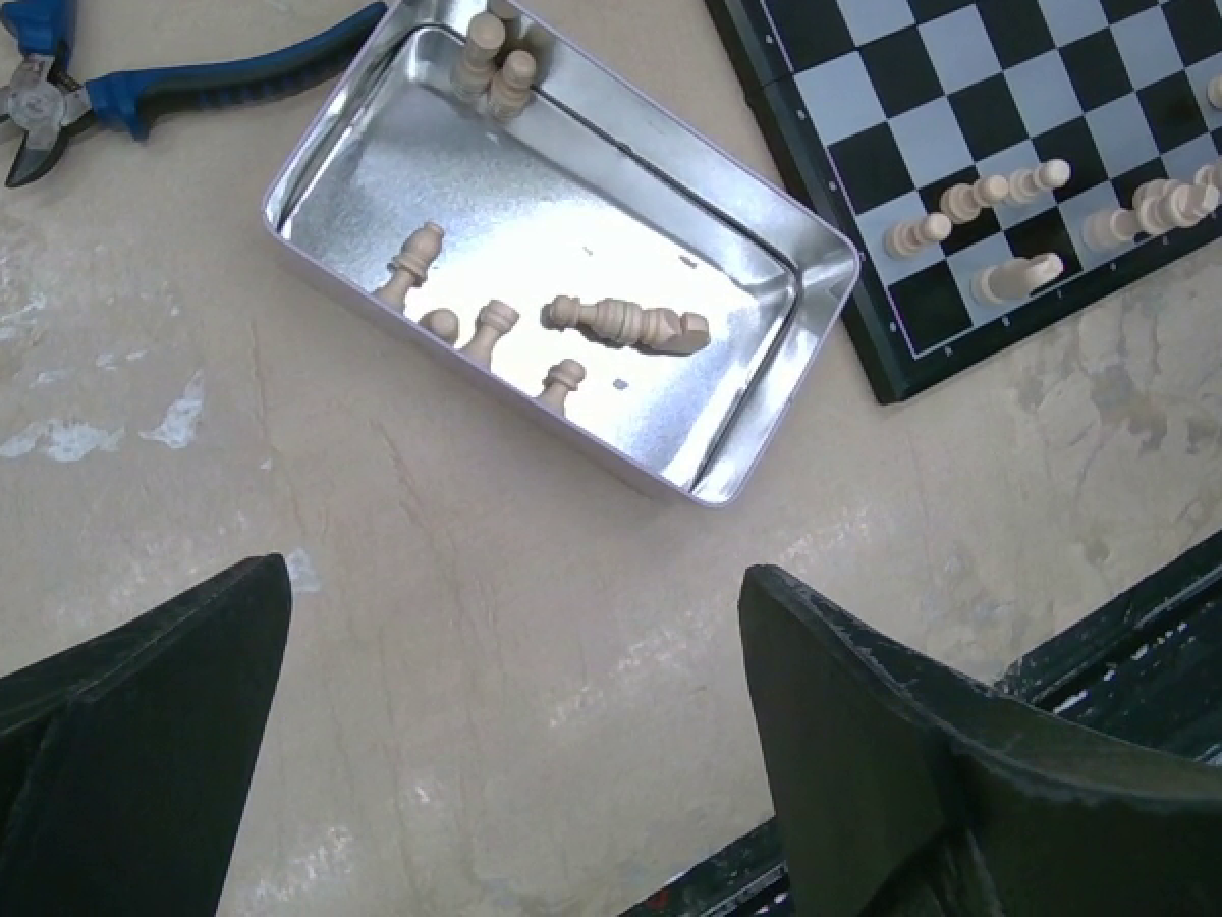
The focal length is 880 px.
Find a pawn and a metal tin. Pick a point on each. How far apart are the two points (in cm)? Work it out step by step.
Pawn: at (422, 245), depth ≈ 32.4 cm
Metal tin: at (591, 204), depth ≈ 35.3 cm
Gap across the image ≈ 6.7 cm
Depth gap = 35.3 - 32.4 = 2.9 cm
Straight-line distance = √(gap across the image² + depth gap²) = √(6.7² + 2.9²) = 7.3 cm
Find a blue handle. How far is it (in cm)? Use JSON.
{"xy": [135, 96], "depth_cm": 30.0}
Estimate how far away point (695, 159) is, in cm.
32.9
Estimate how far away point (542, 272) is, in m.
0.349
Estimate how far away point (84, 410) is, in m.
0.312
